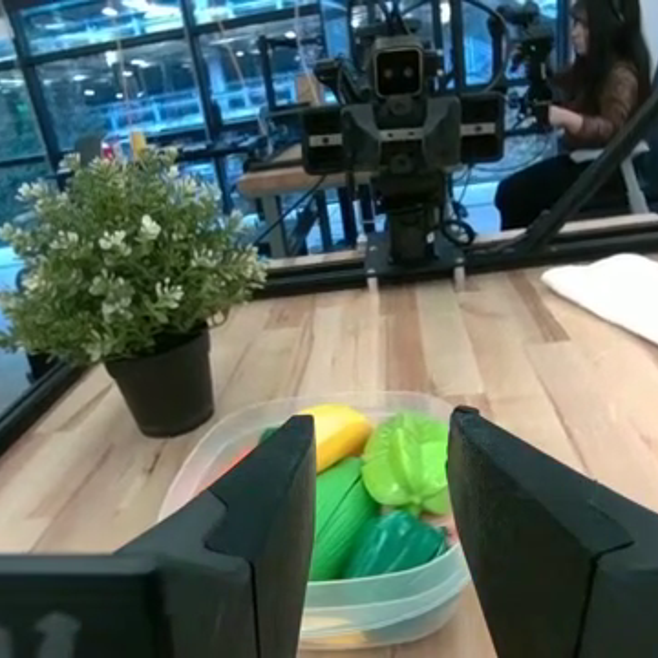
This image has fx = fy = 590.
Find the distance between the tupperware and the camera.
approximately 24.2 cm
Camera-to-green pepper located at x=399, y=541 range?
approximately 26.8 cm
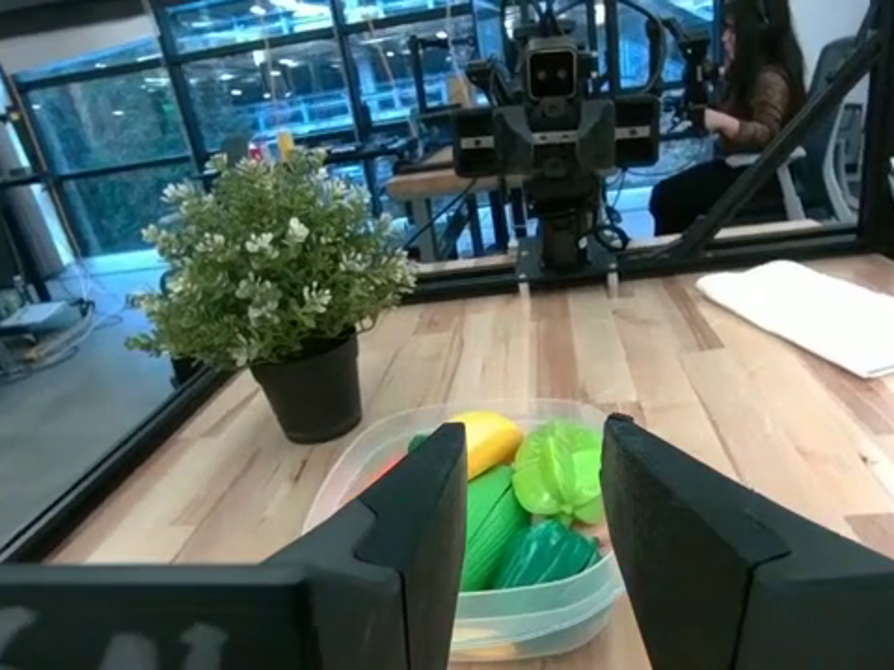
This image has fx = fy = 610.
Find the distance between the green pepper located at x=552, y=551 and the camera.
approximately 26.8 cm
Camera-to-tupperware range?
approximately 24.2 cm
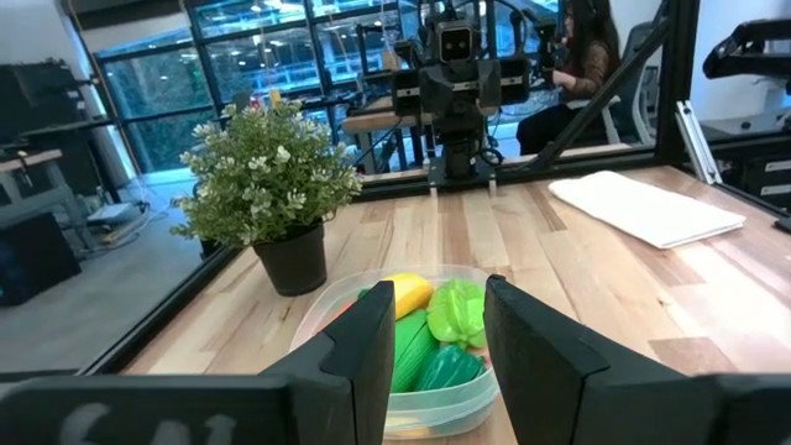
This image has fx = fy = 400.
Find the distance between the green pepper located at x=451, y=365 and the camera.
approximately 26.9 cm
Camera-to-tupperware range?
approximately 24.2 cm
